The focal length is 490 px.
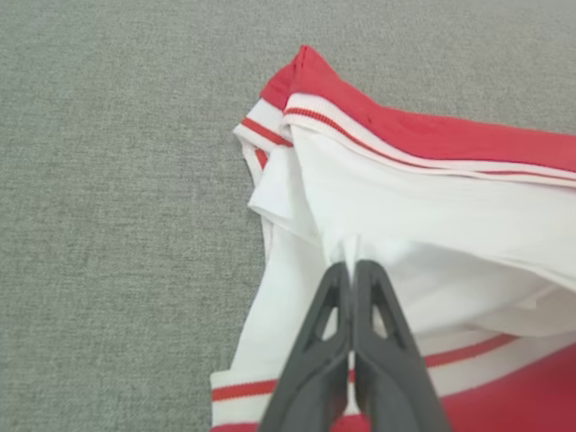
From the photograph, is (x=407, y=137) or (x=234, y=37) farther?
(x=234, y=37)

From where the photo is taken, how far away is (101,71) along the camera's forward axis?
9.16 inches

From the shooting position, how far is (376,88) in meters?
0.233

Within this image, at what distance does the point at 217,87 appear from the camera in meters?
0.229

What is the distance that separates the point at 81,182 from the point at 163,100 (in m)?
0.053

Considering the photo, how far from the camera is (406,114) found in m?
0.211

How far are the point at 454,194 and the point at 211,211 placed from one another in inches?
3.52

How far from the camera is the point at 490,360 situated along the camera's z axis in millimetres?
151

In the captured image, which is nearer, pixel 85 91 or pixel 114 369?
pixel 114 369

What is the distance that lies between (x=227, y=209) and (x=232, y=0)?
0.155 m

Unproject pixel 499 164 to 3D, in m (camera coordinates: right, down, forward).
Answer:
(0.084, -0.021, 0.188)

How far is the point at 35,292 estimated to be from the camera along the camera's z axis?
16.3 cm

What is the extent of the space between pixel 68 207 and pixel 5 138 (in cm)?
4.6

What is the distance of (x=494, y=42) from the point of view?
0.276 metres

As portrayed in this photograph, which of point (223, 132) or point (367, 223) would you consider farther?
point (223, 132)

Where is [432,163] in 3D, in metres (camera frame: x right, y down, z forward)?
(0.056, -0.021, 0.186)

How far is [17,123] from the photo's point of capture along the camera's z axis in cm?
20.9

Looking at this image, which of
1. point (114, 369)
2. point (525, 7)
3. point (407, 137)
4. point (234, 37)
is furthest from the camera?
point (525, 7)

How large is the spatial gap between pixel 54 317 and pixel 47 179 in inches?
2.26

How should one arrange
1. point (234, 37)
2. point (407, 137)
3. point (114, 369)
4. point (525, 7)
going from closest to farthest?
point (114, 369) → point (407, 137) → point (234, 37) → point (525, 7)

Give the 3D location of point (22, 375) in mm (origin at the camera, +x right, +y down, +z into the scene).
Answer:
(-79, 48, 148)

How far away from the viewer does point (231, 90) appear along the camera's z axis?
22.8 centimetres

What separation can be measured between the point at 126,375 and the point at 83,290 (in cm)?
3.3
